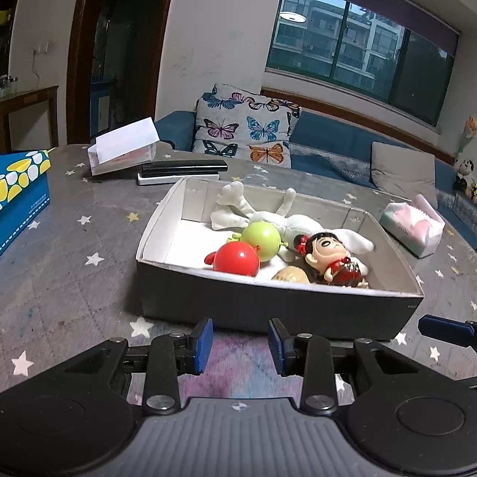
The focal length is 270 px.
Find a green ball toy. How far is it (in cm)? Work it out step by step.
Location: (262, 236)
Edges: (247, 227), (277, 252)
Size in pixels = sqrt((277 - 247)^2 + (252 - 227)^2) = 39 px
Real size: about 4.7 cm
Depth = focal length * real size / size in pixels = 270 * 4.7 / 39 = 32.5 cm
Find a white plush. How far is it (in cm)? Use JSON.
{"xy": [231, 199], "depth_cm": 36.3}
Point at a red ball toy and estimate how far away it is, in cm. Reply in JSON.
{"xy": [235, 257], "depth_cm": 27.7}
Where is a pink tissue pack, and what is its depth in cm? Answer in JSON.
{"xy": [415, 224], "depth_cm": 44.2}
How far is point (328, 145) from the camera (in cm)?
183.1
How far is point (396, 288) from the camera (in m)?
0.287
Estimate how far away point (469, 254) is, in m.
0.532
